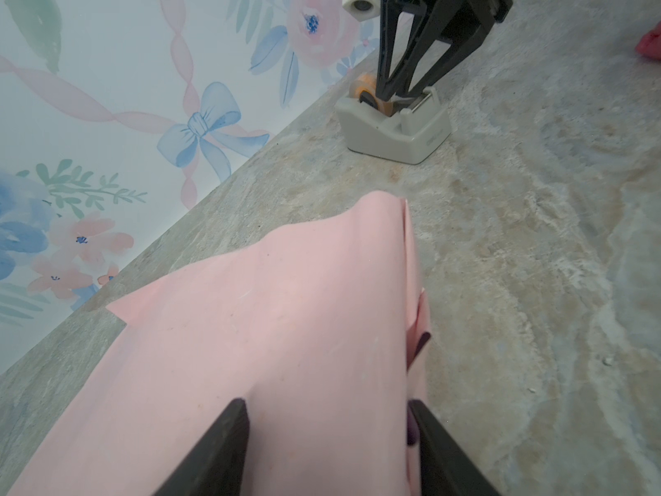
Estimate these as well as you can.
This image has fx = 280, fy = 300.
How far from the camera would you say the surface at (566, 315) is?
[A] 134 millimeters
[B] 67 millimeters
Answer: A
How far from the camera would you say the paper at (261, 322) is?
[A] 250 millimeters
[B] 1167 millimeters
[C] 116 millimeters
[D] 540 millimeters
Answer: C
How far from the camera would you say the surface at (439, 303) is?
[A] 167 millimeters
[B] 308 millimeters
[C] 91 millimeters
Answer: A
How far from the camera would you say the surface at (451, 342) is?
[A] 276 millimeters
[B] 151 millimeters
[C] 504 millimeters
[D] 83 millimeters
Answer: B
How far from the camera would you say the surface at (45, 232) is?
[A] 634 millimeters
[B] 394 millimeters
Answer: B
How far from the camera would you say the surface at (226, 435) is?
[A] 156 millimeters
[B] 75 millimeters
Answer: B
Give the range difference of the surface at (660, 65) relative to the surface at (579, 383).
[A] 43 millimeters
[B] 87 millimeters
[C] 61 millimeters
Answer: B
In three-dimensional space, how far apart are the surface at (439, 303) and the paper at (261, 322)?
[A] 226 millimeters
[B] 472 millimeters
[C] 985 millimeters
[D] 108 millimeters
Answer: D
